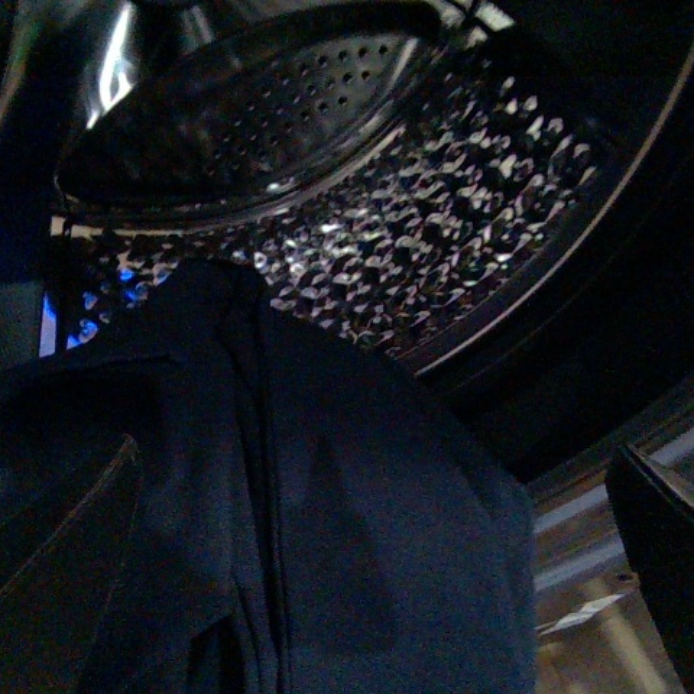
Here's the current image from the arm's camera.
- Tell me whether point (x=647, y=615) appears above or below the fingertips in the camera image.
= below
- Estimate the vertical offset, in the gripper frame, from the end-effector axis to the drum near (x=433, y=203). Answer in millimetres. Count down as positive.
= 65
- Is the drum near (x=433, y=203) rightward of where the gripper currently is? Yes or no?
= yes
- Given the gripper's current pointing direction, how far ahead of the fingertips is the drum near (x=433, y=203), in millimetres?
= 407
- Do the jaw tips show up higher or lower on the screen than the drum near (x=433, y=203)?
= lower
